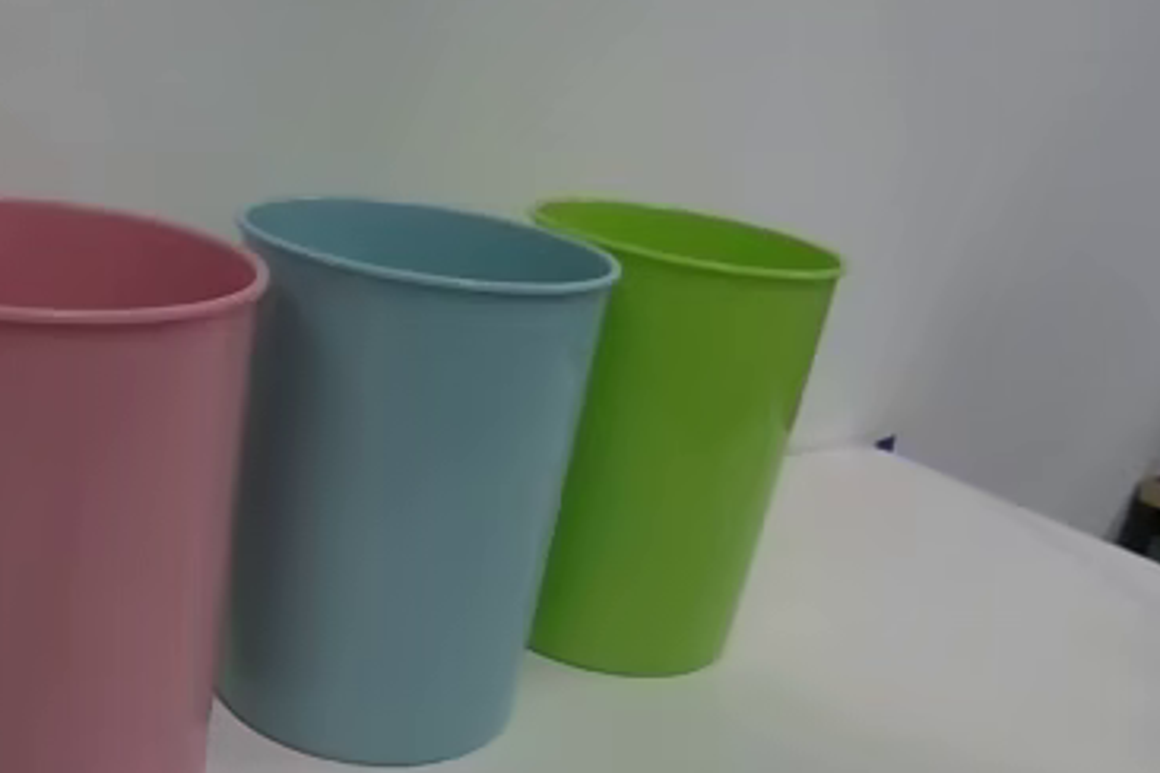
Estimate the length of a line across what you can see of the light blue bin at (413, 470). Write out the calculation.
True size ≈ 26.6 cm
Edges: (404, 764), (431, 207)
Apparent size = √((431 − 404)² + (764 − 207)²) = 558 px
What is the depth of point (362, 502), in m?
0.51
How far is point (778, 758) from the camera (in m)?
0.62
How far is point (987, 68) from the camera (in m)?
0.96
